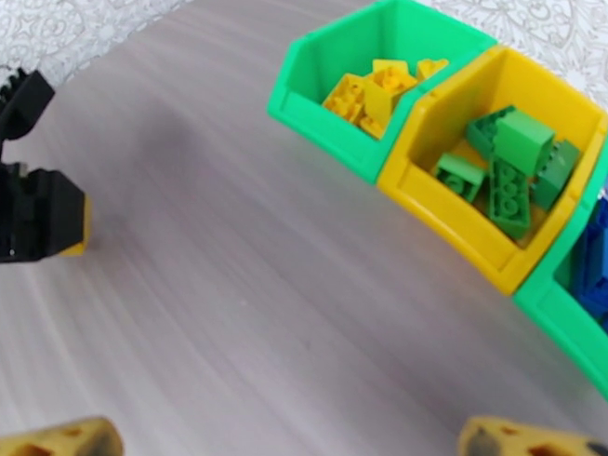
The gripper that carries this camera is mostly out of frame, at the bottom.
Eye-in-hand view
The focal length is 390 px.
Operator: Please estimate the fingertips' distance from the small green brick at (x=456, y=173). Give it in centimetres. Roughly is fine.
Robot: 21 cm
Operator: Would you say the yellow lego at (x=343, y=100) is left or right of the gripper?
Robot: right
Operator: Looking at the wrist camera feed, what's the up/down separation between the yellow lego at (x=343, y=100) and the gripper's pointing line (centimetres)? Roughly is fine.
Robot: 6 cm up
Operator: What forward advance puts the fingertips level with the yellow lego at (x=343, y=100) (centimetres)? Roughly is fine.
Robot: 29 cm
